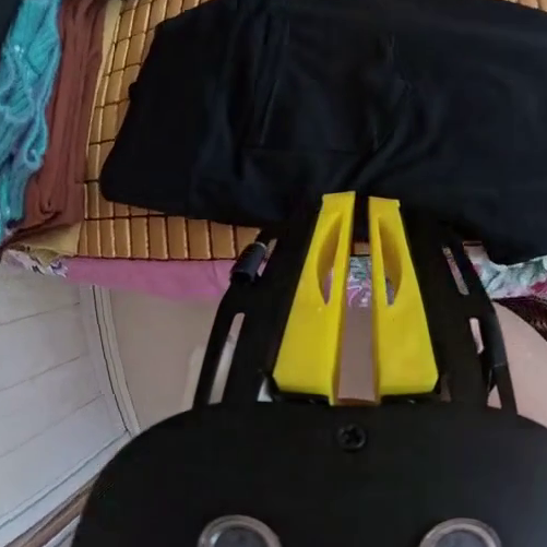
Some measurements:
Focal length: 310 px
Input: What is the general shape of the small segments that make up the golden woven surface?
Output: Small rectangles
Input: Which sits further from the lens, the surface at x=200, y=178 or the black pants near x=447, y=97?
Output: The surface at x=200, y=178
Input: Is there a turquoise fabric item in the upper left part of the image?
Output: Yes, a turquoise fabric item is visible in the upper left.
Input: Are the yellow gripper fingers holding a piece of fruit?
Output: No, they are not.
